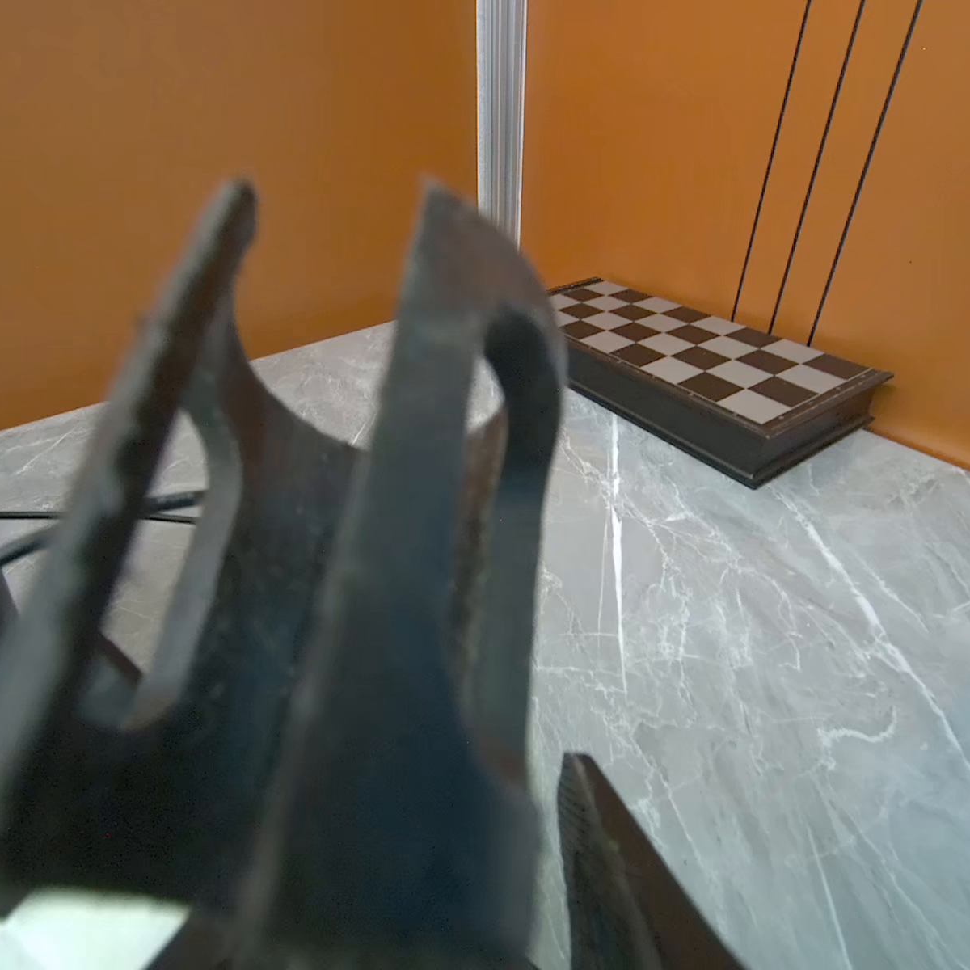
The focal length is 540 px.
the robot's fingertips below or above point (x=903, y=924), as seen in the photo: above
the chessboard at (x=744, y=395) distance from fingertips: 0.389 m
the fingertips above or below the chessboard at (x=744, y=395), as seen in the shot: below
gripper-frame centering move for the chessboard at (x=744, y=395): 0.217 m right, then 0.042 m down
